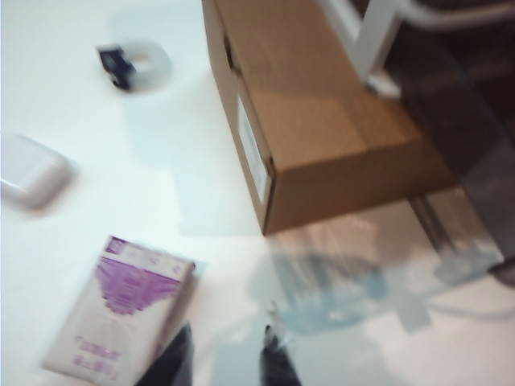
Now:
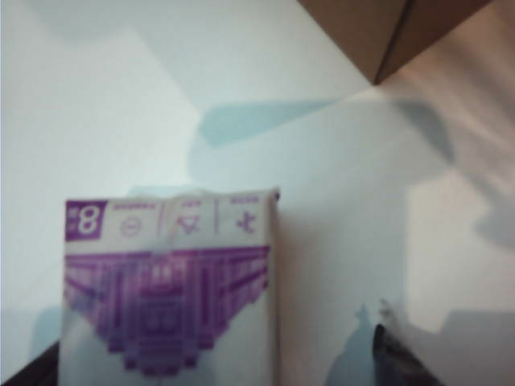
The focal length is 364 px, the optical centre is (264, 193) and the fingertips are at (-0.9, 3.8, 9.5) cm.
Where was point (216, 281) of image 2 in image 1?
[154, 286]
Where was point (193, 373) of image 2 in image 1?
[130, 317]
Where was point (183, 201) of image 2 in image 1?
[155, 252]
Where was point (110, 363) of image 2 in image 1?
[100, 301]
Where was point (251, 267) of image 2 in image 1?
[169, 286]
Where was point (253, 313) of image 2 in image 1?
[162, 303]
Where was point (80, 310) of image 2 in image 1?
[97, 277]
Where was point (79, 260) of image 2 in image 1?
[105, 259]
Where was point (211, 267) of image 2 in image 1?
[155, 280]
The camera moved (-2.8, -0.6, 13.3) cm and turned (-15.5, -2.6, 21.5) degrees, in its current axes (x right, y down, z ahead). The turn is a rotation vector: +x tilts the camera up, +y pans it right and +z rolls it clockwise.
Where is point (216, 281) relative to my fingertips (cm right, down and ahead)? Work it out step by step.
Match in image 1: (154, 286)
Lens distortion: small
With the camera's turn undone = (154, 286) rotated by (15.5, 2.6, -21.5) degrees = (197, 216)
Shift in y = 216 - 281 = -65 px
Pixels from centre = 216 - 193 = 23 px
Depth = (focal length * move down - pixels from centre * move ahead) / shift = (364 * (-0.6) - 23 * 13.3) / (-65) = (-218.4 - 305.9) / (-65) = -524.3 / (-65) = 8.1 cm
Right of the camera = (x - centre x) * depth / focal length = (216 - 264) * 8.1 / 364 = -1.1 cm
Down from the camera = (y - centre y) * depth / focal length = (281 - 193) * 8.1 / 364 = 2.0 cm
Offset = (right, down, depth) - fingertips = (-1.1, 2.0, 8.1) - (-0.9, 3.8, 9.5) = (-0.2, -1.8, -1.4) cm
Between the fingers? no
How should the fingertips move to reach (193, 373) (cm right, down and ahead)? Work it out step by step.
Match in image 1: (130, 317)
Lens distortion: small
With the camera's turn undone = (130, 317) rotated by (15.5, 2.6, -21.5) degrees = (189, 249)
Shift in y = 249 - 373 = -124 px
Pixels from centre = 249 - 193 = 56 px
Depth = (focal length * move down - pixels from centre * move ahead) / shift = (364 * (-0.6) - 56 * 13.3) / (-124) = (-218.4 - 744.8) / (-124) = -963.2 / (-124) = 7.8 cm
Right of the camera = (x - centre x) * depth / focal length = (193 - 264) * 7.8 / 364 = -1.5 cm
Down from the camera = (y - centre y) * depth / focal length = (373 - 193) * 7.8 / 364 = 3.9 cm
Offset = (right, down, depth) - fingertips = (-1.5, 3.9, 7.8) - (-0.9, 3.8, 9.5) = (-0.6, 0.1, -1.7) cm
Between the fingers? yes
